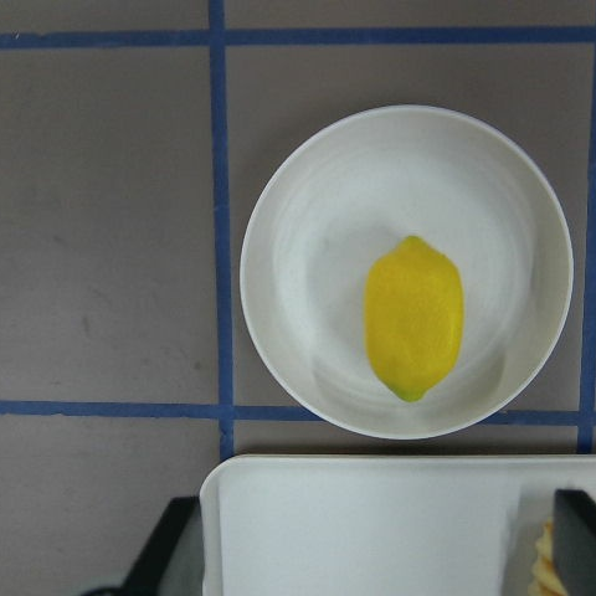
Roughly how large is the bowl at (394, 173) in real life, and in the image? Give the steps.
True size ≈ 20.4 cm
Opposite edges: (406, 106), (406, 438)
Size in pixels = 438 - 106 = 332 px
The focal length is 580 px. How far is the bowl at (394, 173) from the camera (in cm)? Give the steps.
Distance = focal length × true size / size in pixels = 580 × 20.4 / 332 = 35.6 cm
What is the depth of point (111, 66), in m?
0.362
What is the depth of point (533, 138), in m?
0.358
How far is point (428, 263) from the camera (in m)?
0.346
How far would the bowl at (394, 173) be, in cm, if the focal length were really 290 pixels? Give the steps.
Distance = focal length × true size / size in pixels = 290 × 20.4 / 332 = 17.8 cm
